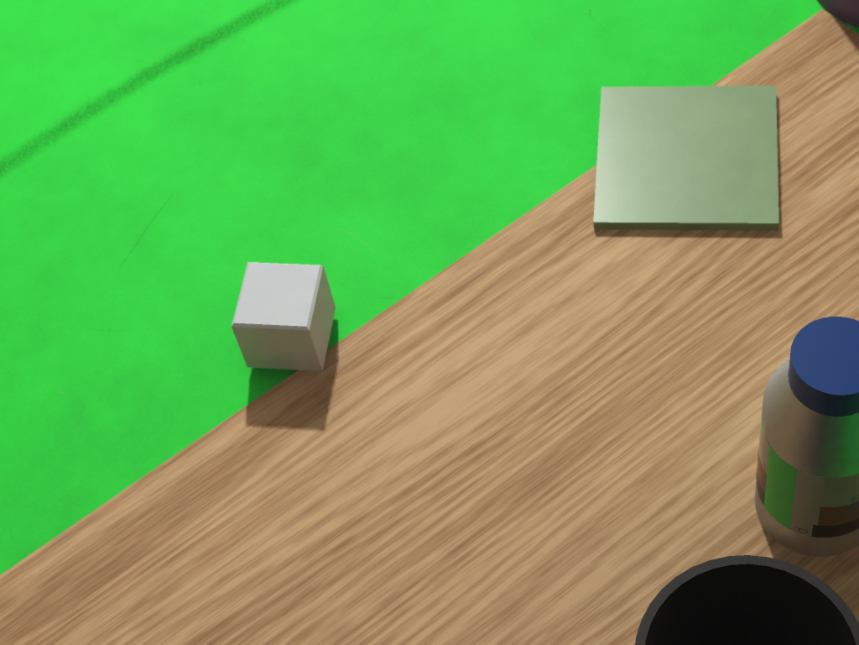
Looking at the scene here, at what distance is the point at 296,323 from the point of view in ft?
2.079

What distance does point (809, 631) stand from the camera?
1.681 ft

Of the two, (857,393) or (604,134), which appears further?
(604,134)

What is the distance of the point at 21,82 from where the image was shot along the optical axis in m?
0.777

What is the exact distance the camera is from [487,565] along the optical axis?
0.600 metres

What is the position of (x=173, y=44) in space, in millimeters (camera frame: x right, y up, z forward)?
(-123, 133, 779)

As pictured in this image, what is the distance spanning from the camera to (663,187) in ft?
2.242

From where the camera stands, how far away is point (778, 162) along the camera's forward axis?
27.16 inches

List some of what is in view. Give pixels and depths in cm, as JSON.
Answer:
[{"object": "tile", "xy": [687, 159], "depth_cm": 69.1}]

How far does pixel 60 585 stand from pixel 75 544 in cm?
1.8

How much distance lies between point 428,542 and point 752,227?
0.626ft

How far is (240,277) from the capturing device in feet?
2.277

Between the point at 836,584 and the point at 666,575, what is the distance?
0.197ft

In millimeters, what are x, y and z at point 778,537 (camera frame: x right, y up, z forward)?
(126, -78, 588)

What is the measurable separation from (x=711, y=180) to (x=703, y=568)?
23.4 cm

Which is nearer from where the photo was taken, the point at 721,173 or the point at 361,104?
the point at 721,173

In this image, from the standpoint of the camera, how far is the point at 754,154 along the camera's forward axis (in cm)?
68.8

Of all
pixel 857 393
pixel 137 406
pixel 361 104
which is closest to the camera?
pixel 857 393
